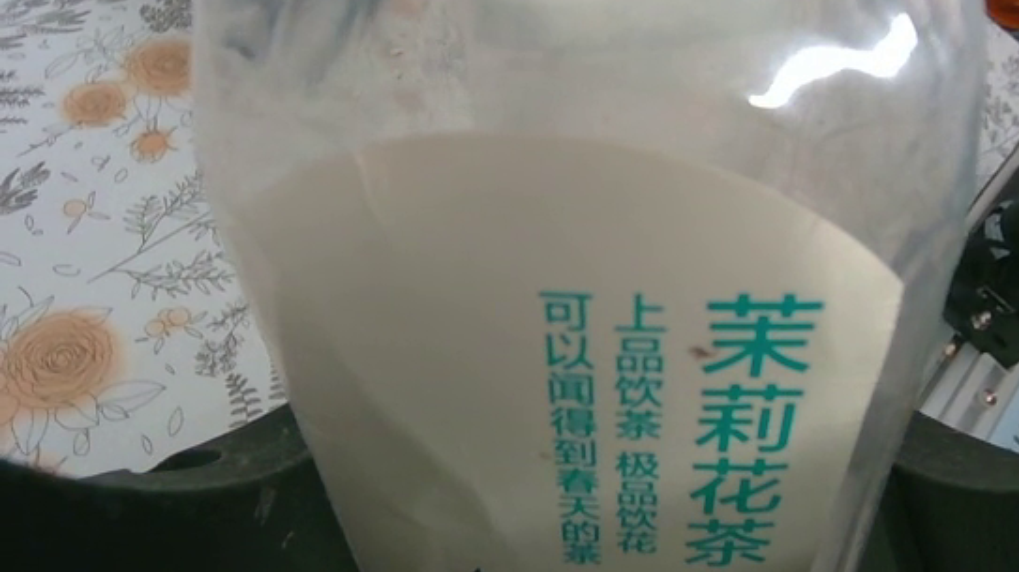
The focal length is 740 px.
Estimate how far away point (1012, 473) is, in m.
0.072
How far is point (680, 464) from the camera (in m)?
0.069
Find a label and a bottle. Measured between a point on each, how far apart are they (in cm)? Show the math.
Label: at (582, 366), depth ≈ 6.4 cm
Bottle: at (623, 422), depth ≈ 6.6 cm
Gap in the image plane ≈ 0.7 cm
Depth gap = 6.6 - 6.4 = 0.2 cm
Straight-line distance = √(gap in the image plane² + depth gap²) = √(0.7² + 0.2²) = 0.7 cm
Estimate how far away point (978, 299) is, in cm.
48.3
